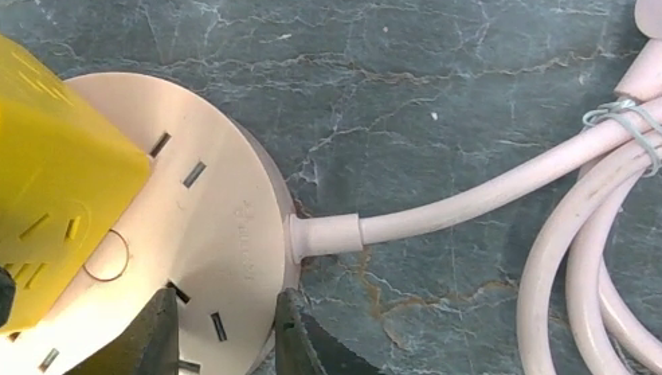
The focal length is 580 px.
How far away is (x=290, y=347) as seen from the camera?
0.11 m

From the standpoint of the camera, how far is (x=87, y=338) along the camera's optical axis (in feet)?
0.48

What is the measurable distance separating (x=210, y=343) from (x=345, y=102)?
81 millimetres

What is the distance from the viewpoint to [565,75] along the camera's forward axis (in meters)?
0.17

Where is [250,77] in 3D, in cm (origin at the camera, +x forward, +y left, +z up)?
(18.0, 2.5, 3.4)

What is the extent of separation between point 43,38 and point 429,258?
14.4 cm

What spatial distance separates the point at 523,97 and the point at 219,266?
3.81 inches

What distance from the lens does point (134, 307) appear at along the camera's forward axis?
14.6 centimetres

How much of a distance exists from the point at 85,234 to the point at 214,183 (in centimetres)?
3.5

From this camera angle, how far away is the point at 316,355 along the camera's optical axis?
0.10 meters

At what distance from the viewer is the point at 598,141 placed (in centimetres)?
15.5

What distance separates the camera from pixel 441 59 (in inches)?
6.97

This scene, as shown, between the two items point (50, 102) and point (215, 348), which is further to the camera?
point (215, 348)

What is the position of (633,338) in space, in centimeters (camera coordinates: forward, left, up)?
(15.8, -7.6, -3.9)

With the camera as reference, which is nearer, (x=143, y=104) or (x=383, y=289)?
(x=143, y=104)

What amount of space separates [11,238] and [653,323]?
0.532ft

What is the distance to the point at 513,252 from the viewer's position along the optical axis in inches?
6.72

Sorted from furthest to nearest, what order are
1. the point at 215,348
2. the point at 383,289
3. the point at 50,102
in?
the point at 383,289, the point at 215,348, the point at 50,102

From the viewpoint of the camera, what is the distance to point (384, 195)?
0.17 m

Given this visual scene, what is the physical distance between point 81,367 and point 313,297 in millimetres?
93

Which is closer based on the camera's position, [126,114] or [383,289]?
[126,114]

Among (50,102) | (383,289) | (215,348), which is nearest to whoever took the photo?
(50,102)

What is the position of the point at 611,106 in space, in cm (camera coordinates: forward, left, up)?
(16.7, -7.2, 2.0)
